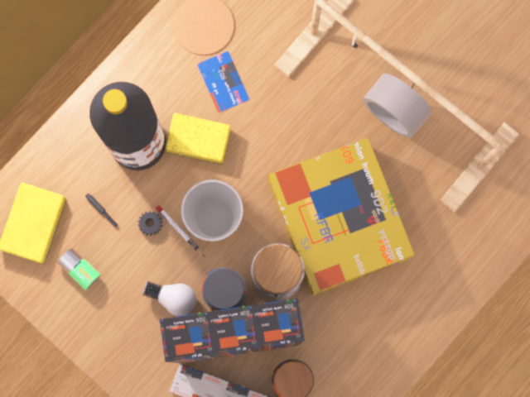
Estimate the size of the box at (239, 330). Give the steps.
Real size ≈ 17.9 cm
Endpoints: (163, 342), (300, 321)
Size in pixels = √((300 - 163)² + (342 - 321)²) = 139 px
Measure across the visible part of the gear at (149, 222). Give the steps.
Real size ≈ 3.6 cm
Endpoints: (149, 211), (149, 234)
Size in pixels = 234 - 211 = 23 px
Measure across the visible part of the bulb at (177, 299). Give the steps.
Real size ≈ 7.8 cm
Endpoints: (145, 296), (196, 301)
Size in pixels = √((196 - 145)² + (301 - 296)²) = 51 px
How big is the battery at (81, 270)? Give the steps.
Real size ≈ 6.4 cm
Endpoints: (64, 254), (94, 283)
Size in pixels = √((94 - 64)² + (283 - 254)²) = 42 px
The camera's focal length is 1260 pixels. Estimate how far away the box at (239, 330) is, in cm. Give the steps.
Depth = focal length × real size / size in pixels = 1260 × 17.9 / 139 = 162.3 cm
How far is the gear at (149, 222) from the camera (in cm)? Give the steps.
Depth = focal length × real size / size in pixels = 1260 × 3.6 / 23 = 197.2 cm
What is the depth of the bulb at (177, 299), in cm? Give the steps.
Depth = focal length × real size / size in pixels = 1260 × 7.8 / 51 = 192.7 cm
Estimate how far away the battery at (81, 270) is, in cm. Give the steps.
Depth = focal length × real size / size in pixels = 1260 × 6.4 / 42 = 192.0 cm
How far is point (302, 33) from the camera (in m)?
1.976
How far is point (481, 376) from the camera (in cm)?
251.5
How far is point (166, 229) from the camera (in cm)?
194.6
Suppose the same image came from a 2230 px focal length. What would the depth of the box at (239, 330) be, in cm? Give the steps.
Depth = focal length × real size / size in pixels = 2230 × 17.9 / 139 = 287.2 cm
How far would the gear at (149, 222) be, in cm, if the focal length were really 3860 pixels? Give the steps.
Depth = focal length × real size / size in pixels = 3860 × 3.6 / 23 = 604.2 cm
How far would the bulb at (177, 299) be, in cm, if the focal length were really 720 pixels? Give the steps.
Depth = focal length × real size / size in pixels = 720 × 7.8 / 51 = 110.1 cm
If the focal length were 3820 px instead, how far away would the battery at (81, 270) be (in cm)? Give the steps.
Depth = focal length × real size / size in pixels = 3820 × 6.4 / 42 = 582.1 cm
